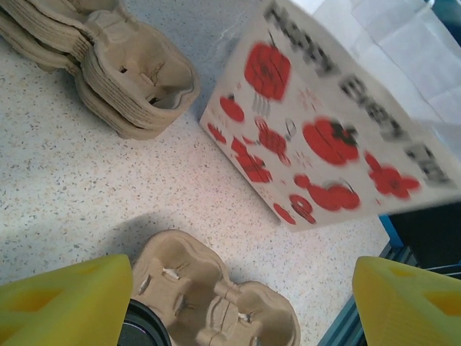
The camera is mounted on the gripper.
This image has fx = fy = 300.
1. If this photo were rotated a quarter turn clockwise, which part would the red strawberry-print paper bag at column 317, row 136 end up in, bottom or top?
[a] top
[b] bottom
b
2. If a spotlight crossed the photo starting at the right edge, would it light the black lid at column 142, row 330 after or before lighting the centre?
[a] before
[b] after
b
